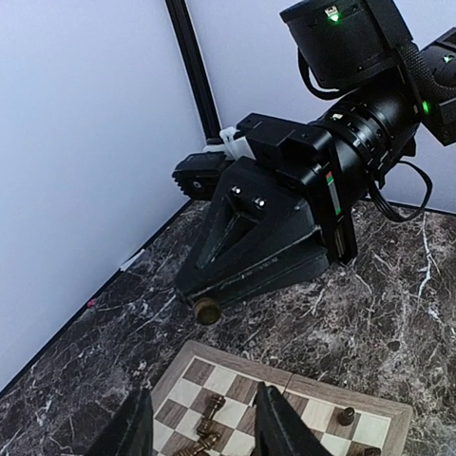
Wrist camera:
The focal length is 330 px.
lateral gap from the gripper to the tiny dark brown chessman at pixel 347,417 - Right by 0.142 m
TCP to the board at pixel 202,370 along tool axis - 0.202 m
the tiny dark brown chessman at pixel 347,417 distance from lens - 0.254 m
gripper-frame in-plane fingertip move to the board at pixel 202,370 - Right by 0.004 m; down by 0.215 m
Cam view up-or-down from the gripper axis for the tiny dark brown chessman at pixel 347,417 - Down
